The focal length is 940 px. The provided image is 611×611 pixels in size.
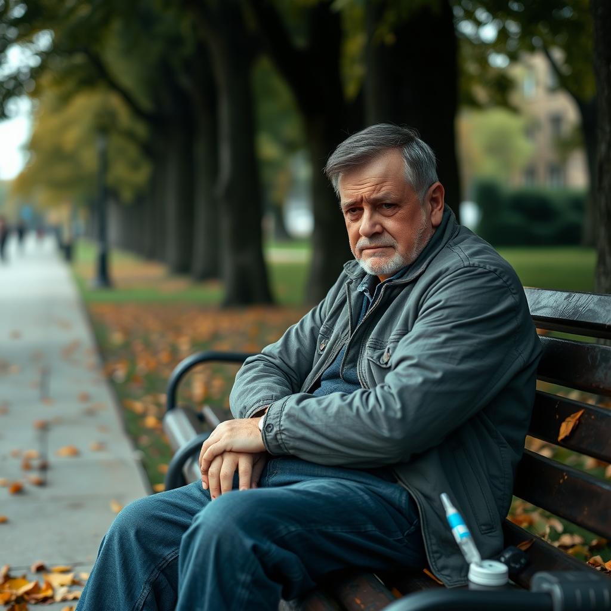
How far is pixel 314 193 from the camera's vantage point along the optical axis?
46.1ft

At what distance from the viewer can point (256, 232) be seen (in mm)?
15961

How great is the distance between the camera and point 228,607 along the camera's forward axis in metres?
2.22

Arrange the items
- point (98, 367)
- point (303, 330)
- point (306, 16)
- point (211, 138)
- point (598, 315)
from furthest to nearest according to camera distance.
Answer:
point (211, 138) → point (306, 16) → point (98, 367) → point (303, 330) → point (598, 315)

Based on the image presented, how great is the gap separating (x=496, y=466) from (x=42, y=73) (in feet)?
42.5

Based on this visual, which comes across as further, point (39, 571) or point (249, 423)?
point (39, 571)

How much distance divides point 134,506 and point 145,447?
372 centimetres

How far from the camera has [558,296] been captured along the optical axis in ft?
9.59

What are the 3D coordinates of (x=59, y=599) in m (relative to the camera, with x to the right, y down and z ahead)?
(-0.97, 1.16, 3.72)

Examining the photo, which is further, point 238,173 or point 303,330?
point 238,173

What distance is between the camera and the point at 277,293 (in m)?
19.0

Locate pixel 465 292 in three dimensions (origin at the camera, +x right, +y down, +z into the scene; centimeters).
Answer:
(42, -4, 248)

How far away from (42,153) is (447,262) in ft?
125

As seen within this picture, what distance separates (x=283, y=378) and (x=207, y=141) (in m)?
18.4

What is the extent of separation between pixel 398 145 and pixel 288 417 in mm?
831

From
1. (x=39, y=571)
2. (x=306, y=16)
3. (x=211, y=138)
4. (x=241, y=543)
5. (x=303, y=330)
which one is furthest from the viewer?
(x=211, y=138)

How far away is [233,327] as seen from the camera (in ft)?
41.8

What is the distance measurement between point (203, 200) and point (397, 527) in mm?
19263

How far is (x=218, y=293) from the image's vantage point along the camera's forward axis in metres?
19.5

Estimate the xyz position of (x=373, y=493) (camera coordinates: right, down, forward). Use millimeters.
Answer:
(178, 493, 2479)

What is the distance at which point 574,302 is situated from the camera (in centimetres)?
281

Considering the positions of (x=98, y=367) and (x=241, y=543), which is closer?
(x=241, y=543)

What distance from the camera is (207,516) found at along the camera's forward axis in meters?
2.27
